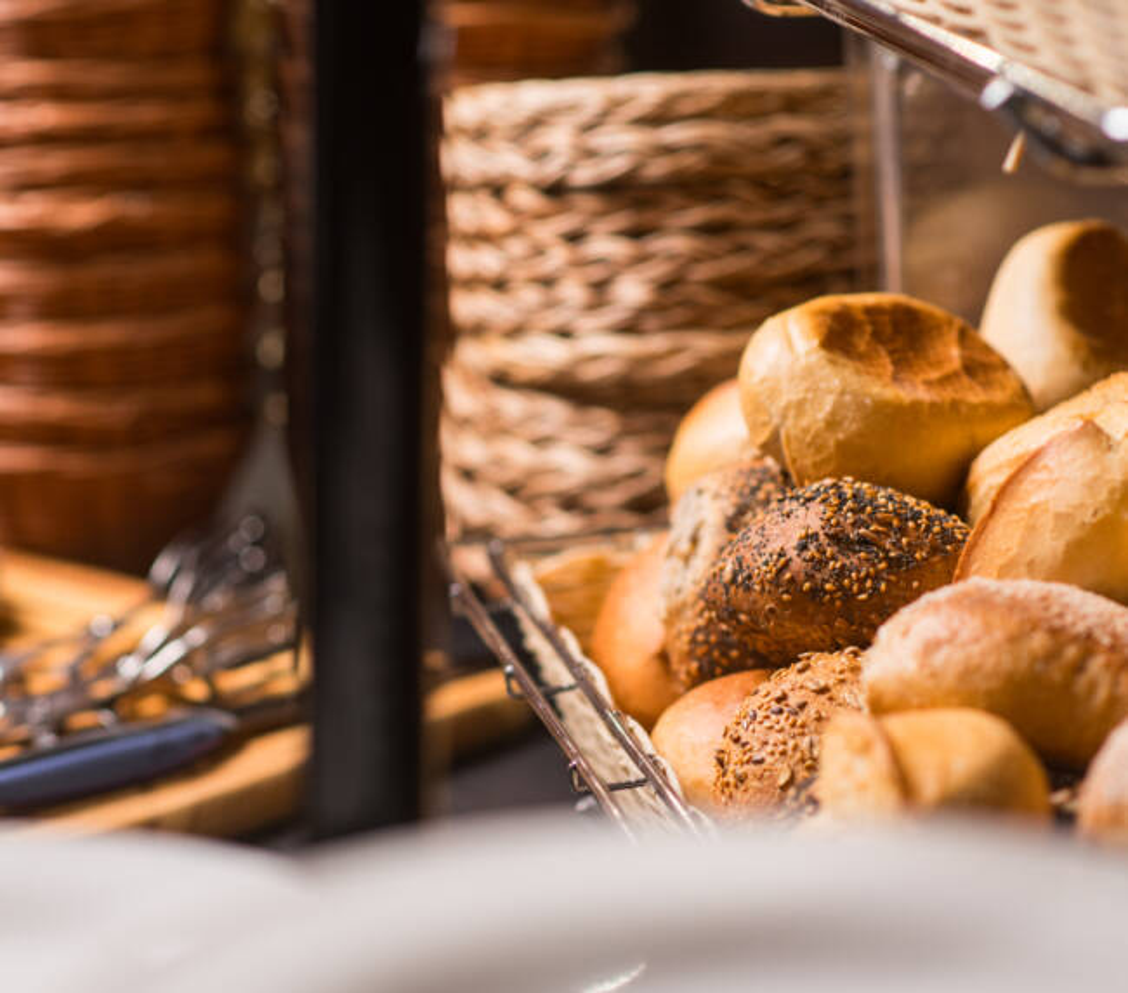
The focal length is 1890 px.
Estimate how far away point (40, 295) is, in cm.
108.5
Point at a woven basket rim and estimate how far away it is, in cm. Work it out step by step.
Location: (620, 96)
Edge pixels: (446, 110), (842, 75)
Apparent size = √((842 − 446)² + (110 − 75)²) = 398 px
Actual size ≈ 18.7 cm
Distance = focal length × actual size ÷ apparent size = 1890 × 18.7 ÷ 398 = 88.8 cm
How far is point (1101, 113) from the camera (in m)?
0.458
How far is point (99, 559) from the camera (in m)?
1.180
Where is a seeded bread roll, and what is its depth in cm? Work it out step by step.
Location: (813, 577)
Edge pixels: (667, 650), (948, 514)
Apparent size = √((948 − 667)² + (650 − 514)²) = 312 px
Actual size ≈ 9.4 cm
Distance = focal length × actual size ÷ apparent size = 1890 × 9.4 ÷ 312 = 56.9 cm
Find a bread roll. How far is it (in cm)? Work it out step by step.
Location: (878, 394)
Edge pixels: (740, 374), (1031, 412)
Apparent size = √((1031 − 740)² + (412 − 374)²) = 293 px
Actual size ≈ 9.4 cm
Distance = focal length × actual size ÷ apparent size = 1890 × 9.4 ÷ 293 = 60.6 cm
